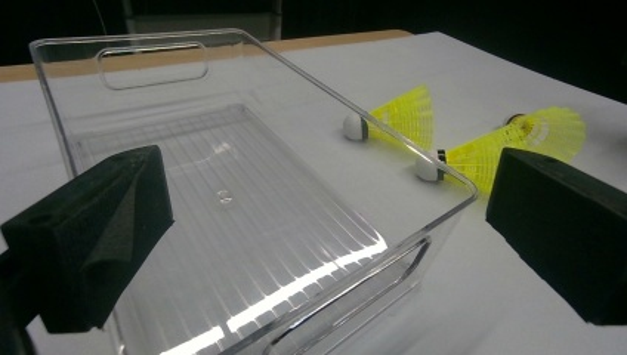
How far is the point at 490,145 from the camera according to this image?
25.7 centimetres

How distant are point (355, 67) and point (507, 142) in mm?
272

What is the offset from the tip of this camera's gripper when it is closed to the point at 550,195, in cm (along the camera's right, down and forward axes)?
(4.8, 0.9, -3.7)

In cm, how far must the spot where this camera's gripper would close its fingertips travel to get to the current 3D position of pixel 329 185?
15.6

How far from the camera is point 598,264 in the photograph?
0.06m

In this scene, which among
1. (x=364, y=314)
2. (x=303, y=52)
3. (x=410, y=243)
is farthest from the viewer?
(x=303, y=52)

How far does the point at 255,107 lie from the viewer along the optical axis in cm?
32.3

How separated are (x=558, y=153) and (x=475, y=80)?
8.92 inches

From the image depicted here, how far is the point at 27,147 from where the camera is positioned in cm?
25.0

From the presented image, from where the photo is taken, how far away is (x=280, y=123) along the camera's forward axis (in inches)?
12.06

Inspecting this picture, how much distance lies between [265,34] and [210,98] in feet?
4.98

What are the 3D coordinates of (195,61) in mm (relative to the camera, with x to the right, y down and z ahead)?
(-106, -105, 287)

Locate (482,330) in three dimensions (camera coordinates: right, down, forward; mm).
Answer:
(97, 88, 183)

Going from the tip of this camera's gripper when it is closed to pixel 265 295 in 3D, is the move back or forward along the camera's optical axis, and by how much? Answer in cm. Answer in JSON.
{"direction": "forward", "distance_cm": 7.4}

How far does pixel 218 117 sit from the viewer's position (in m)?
0.32

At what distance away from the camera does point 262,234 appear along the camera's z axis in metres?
0.21

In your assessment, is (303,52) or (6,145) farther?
(303,52)

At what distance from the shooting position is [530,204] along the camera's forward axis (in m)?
0.08

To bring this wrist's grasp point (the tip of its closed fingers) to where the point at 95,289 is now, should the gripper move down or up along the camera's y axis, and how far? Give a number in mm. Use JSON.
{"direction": "down", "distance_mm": 25}

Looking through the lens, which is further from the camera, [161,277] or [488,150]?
[488,150]

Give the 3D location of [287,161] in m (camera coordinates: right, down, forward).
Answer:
(-0.023, -0.014, 0.280)

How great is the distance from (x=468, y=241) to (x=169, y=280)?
0.666 feet

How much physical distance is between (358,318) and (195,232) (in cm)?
11.4

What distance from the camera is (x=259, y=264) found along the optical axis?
0.20 metres

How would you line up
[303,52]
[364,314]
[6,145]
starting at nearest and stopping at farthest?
[364,314], [6,145], [303,52]

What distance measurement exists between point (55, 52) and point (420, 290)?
0.29 m
